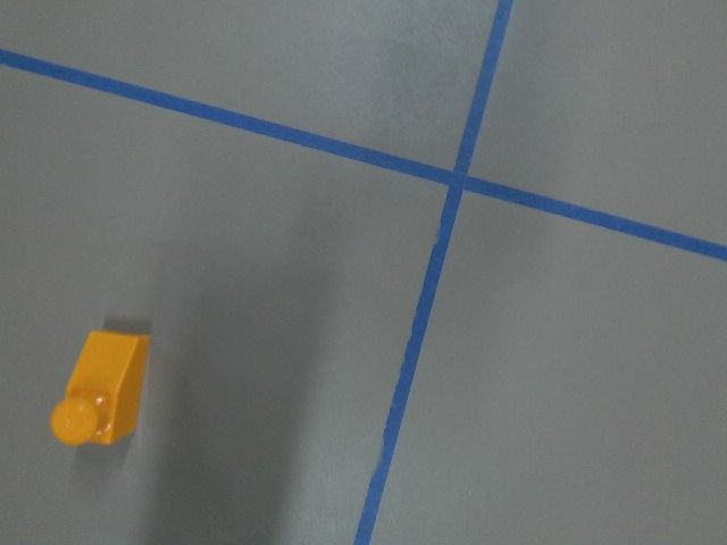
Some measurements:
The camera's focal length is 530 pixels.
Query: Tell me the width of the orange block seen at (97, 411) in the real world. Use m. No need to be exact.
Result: 0.04
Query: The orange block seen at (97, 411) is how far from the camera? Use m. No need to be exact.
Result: 0.30
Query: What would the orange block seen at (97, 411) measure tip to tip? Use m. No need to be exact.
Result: 0.07
